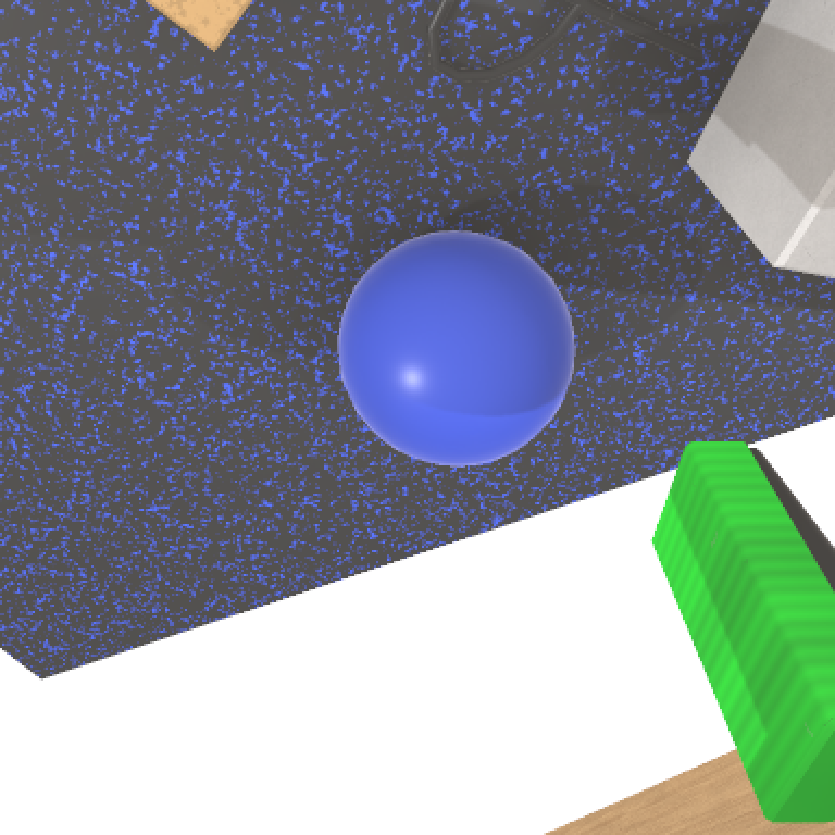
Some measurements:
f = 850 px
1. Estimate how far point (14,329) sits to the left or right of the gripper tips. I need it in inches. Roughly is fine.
Estimate: 3in to the left.
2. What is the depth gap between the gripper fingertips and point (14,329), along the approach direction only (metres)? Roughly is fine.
I'd say 0.12m.
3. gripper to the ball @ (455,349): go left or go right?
Should be right.
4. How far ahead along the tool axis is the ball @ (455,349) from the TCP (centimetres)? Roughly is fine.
7cm along the approach axis.
